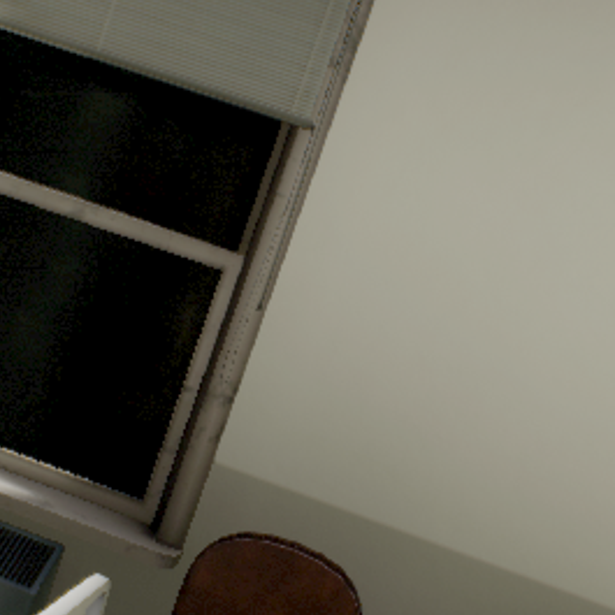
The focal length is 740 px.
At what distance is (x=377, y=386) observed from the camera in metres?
2.05

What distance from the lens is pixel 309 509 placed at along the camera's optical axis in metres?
2.03

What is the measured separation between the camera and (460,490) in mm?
2008

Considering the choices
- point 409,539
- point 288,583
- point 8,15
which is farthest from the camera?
point 8,15

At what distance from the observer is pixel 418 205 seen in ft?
6.89

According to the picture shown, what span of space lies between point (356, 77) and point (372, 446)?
1022 mm

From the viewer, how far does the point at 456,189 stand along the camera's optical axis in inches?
82.6

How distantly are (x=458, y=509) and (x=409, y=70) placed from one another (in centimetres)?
121

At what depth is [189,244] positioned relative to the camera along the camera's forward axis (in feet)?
7.34

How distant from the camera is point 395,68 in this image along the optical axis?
214 centimetres

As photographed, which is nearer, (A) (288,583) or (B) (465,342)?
(A) (288,583)

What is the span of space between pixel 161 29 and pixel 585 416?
1579mm

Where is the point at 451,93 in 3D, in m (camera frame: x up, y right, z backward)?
(0.57, 0.39, -2.13)

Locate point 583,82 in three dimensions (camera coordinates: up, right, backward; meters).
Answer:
(0.59, 0.74, -2.11)

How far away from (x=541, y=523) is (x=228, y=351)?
980 mm

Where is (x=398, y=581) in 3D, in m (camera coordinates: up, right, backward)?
(-0.77, 0.25, -1.99)

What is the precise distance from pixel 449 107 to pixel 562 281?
0.57m

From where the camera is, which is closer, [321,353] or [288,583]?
[288,583]

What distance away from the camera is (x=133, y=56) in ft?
7.06

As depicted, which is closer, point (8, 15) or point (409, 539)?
point (409, 539)

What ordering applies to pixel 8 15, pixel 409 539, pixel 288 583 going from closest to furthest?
pixel 288 583 < pixel 409 539 < pixel 8 15

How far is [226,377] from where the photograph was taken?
206 cm

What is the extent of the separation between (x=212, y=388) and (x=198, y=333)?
0.76 feet
